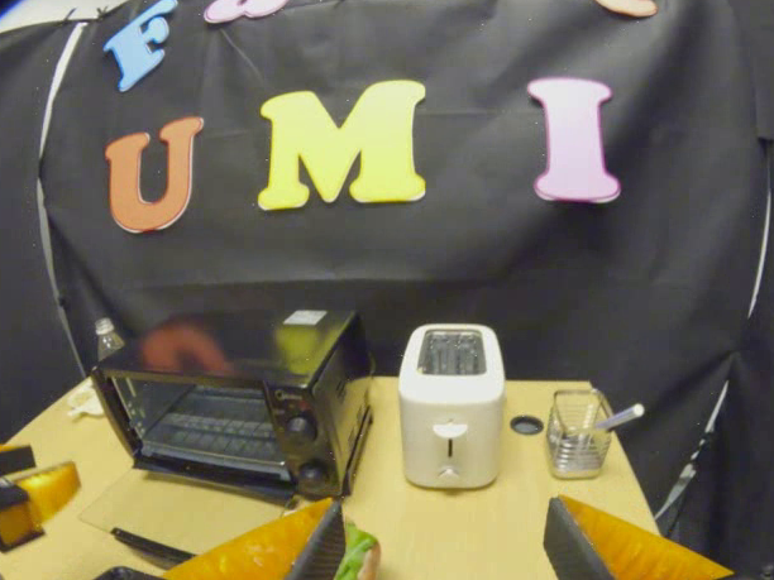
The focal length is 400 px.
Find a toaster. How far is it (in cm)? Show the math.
Pixel: (452, 369)
Opposite edges: (399, 405), (503, 405)
Span in the image = 503 - 399 = 104 px
Actual span ≈ 11.1 cm
Distance from the camera = focal length * actual span / span in the image = 400 * 11.1 / 104 = 42.7 cm
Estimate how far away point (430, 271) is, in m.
0.748
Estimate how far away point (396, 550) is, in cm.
37.5
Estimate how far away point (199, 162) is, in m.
0.699
